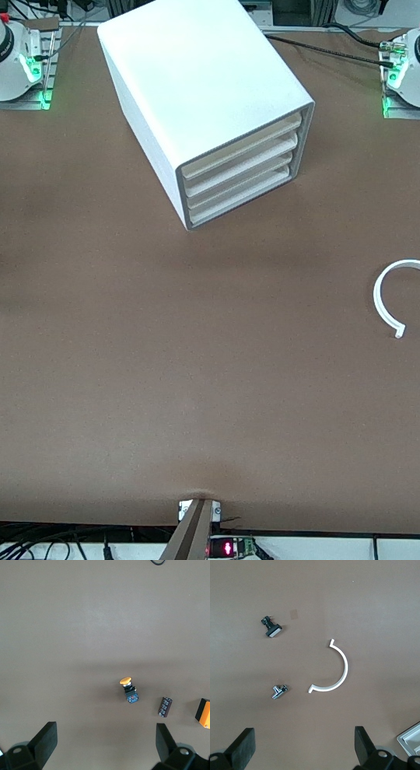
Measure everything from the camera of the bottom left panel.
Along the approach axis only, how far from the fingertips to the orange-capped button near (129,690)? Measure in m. 0.374 meters
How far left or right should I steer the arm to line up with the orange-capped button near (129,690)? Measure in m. 0.046 meters right
